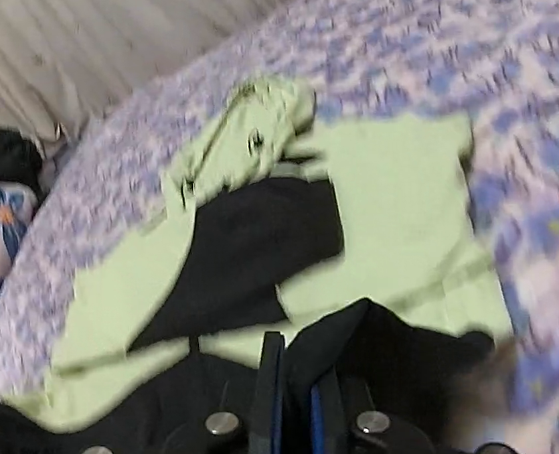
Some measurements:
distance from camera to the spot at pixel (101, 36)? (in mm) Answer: 1350 mm
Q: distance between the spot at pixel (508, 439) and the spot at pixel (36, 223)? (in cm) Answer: 123.5 cm
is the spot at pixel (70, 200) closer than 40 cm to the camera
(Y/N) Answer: N
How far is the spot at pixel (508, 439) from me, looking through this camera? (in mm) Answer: 179 mm
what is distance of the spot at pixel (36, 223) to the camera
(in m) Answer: 1.060 m
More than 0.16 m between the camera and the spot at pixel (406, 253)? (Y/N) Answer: Y
